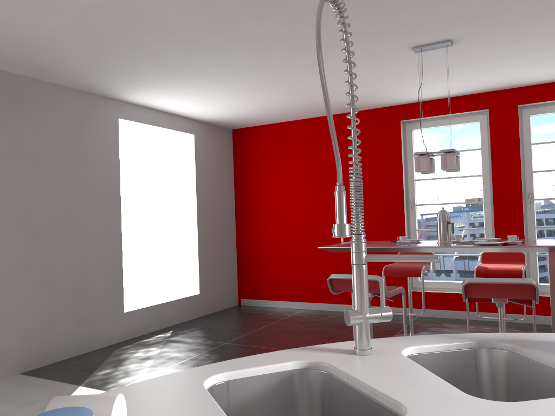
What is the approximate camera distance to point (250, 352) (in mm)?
4513

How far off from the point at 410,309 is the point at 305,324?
138cm

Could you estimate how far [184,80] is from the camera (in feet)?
15.1

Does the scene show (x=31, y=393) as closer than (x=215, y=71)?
Yes

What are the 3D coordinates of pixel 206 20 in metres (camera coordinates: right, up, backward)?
(-0.48, 1.27, -3.24)

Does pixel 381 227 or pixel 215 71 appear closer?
pixel 215 71

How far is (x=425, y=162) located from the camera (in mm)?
3774

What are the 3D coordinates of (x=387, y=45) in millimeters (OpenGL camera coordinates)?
(881, 1303, -3860)

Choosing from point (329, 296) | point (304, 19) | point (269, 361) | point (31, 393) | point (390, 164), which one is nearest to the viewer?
point (269, 361)

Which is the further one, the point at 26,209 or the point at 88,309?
the point at 88,309

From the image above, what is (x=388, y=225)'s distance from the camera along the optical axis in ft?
19.7

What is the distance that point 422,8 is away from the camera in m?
3.19

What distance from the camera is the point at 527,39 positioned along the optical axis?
3.83m

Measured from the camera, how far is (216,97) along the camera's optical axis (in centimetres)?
526

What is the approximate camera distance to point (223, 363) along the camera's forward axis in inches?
48.0

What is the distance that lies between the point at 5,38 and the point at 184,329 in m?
3.52

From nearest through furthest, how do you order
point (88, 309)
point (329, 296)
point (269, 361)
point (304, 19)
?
1. point (269, 361)
2. point (304, 19)
3. point (88, 309)
4. point (329, 296)

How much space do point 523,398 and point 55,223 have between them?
423cm

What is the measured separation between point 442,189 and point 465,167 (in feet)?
1.23

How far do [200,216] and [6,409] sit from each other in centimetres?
345

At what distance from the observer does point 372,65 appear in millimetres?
4362

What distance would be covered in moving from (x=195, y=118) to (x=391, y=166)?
2600 millimetres

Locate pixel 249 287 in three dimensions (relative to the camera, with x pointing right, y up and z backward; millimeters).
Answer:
(-406, -1155, -6992)
